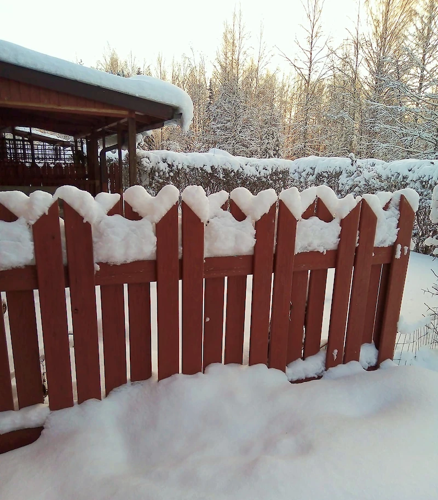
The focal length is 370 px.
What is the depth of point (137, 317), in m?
1.725
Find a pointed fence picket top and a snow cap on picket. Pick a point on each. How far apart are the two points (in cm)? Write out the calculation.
Pointed fence picket top: at (53, 307), depth ≈ 160.2 cm
Snow cap on picket: at (151, 202), depth ≈ 164.7 cm
Gap in the image plane ≈ 62.0 cm
Depth gap = 164.7 − 160.2 = 4.5 cm
Total distance = √(gap in the image plane² + depth gap²) = √(62.0² + 4.5²) = 62.2 cm
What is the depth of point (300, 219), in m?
1.849
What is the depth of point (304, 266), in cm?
189.1
